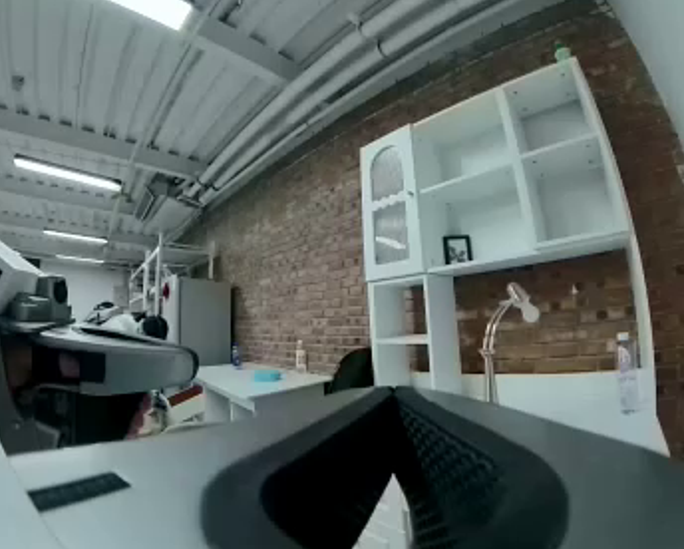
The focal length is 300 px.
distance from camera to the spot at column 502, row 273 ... 1.14 m
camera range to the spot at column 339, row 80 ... 1.62 m
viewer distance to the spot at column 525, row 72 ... 1.05 m
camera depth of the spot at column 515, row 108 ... 0.95 m
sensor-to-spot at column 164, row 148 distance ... 2.97 m
